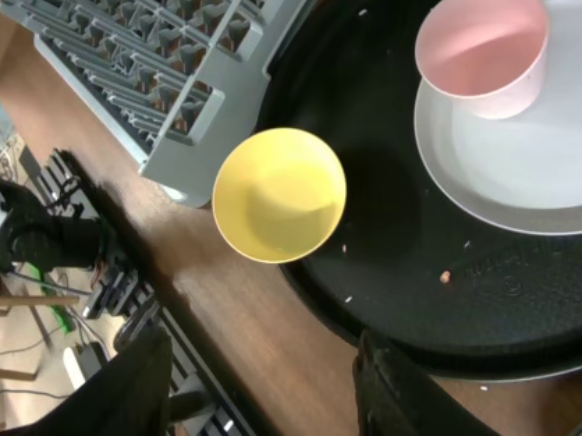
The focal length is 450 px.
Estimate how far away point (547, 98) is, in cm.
33.0
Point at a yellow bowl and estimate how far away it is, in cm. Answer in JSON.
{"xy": [277, 195], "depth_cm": 44.1}
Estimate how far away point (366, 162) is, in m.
0.41
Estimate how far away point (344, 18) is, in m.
0.45
